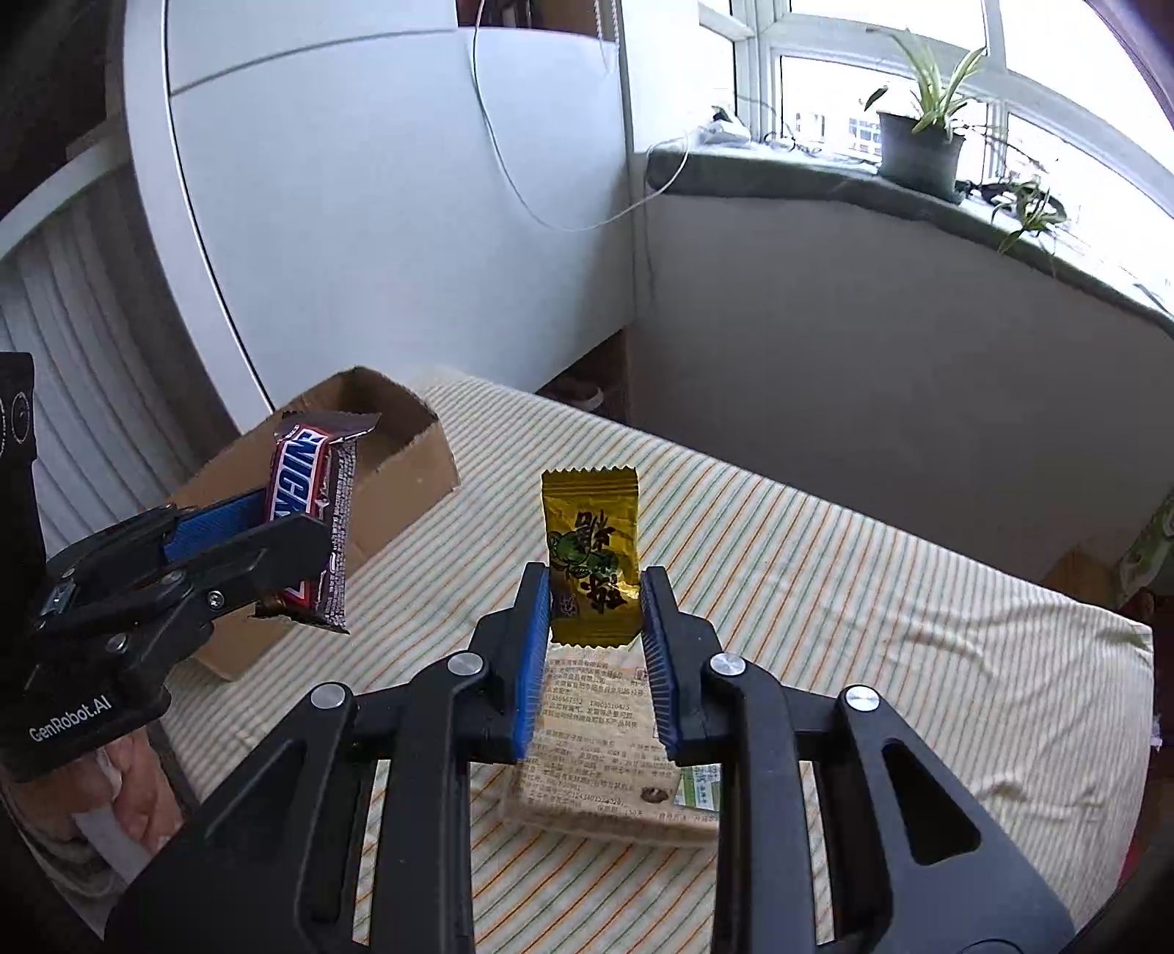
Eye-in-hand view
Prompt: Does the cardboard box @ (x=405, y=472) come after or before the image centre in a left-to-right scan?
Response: before

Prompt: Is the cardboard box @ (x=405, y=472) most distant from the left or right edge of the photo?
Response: right

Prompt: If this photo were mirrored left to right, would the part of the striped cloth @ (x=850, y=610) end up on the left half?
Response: yes

